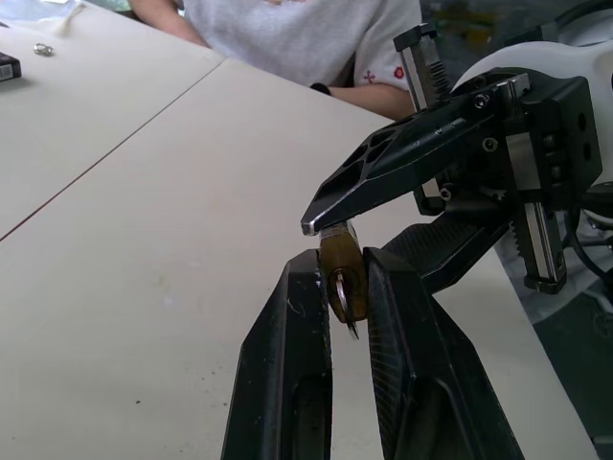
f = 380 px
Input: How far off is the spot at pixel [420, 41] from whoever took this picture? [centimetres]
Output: 13.9 centimetres
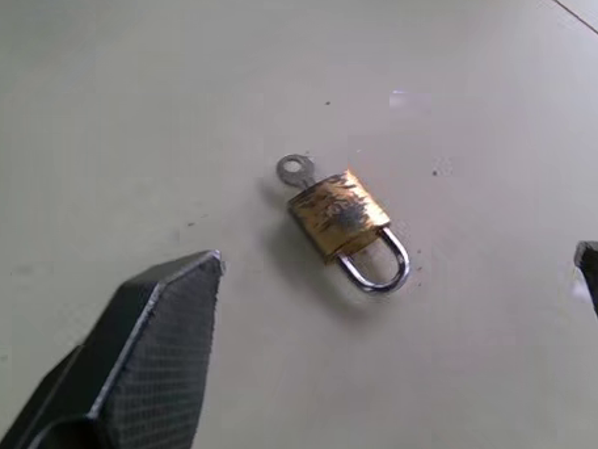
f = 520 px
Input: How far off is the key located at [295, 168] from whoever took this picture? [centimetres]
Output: 17.8 centimetres
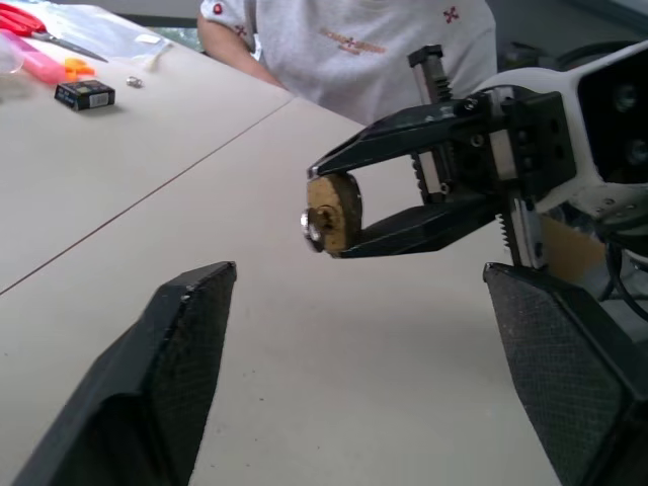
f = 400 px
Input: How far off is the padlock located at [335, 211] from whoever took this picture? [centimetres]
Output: 12.7 centimetres
